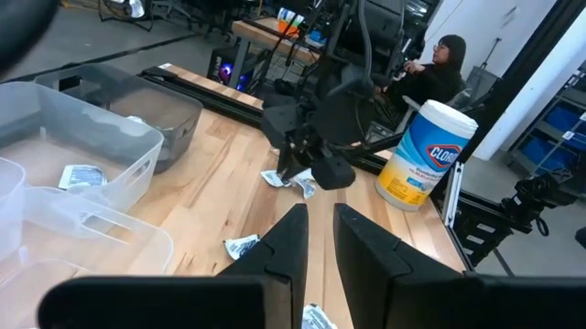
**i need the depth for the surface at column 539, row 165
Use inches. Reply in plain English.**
Somewhere near 148.7 inches.

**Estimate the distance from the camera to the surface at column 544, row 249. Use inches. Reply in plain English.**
About 107.6 inches.

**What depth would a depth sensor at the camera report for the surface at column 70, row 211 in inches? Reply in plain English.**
Somewhere near 11.2 inches.

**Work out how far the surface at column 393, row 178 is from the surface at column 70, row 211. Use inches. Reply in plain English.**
Estimated: 20.9 inches.

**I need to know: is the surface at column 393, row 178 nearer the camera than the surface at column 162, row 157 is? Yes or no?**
No.

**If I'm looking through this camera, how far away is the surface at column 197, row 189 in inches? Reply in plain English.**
Looks like 17.6 inches.

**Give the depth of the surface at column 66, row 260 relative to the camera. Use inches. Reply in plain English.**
11.5 inches or so.

